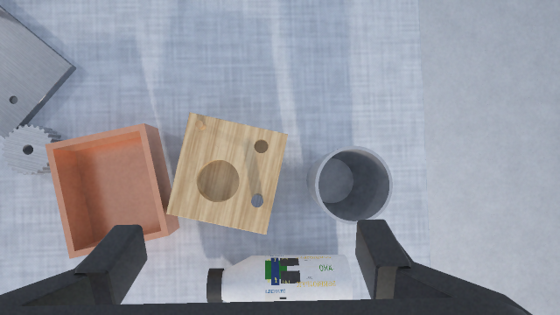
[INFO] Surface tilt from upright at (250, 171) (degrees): 90
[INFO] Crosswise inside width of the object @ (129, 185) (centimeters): 8
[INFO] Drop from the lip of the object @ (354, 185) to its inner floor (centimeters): 9
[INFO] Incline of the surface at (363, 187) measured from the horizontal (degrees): 86
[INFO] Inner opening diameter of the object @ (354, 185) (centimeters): 6
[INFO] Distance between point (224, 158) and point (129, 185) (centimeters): 11
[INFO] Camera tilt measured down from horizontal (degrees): 87
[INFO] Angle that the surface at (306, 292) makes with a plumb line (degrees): 88
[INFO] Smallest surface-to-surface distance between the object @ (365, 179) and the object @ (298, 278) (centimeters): 4
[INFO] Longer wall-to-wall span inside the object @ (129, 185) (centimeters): 9
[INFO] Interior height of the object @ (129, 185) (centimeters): 4
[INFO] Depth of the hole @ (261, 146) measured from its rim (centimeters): 1
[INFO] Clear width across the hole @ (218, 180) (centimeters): 4
